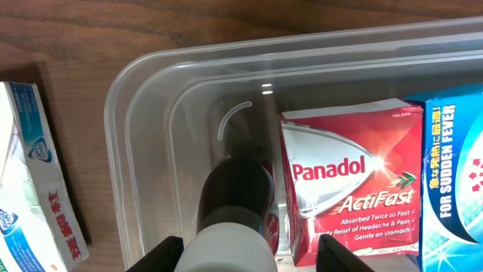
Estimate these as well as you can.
1. In the approach direction, what's the distance between the fingertips and the blue fever-patch box near 464,242? Reply in plain English.
Around 0.042 m forward.
2. How far apart are the jaw tips and the red Panadol box near 352,144? Reply in plain English.
Around 0.078 m, I'd say.
3. Align with the blue fever-patch box near 464,242: left or right? Reply in plain English.
That's right.
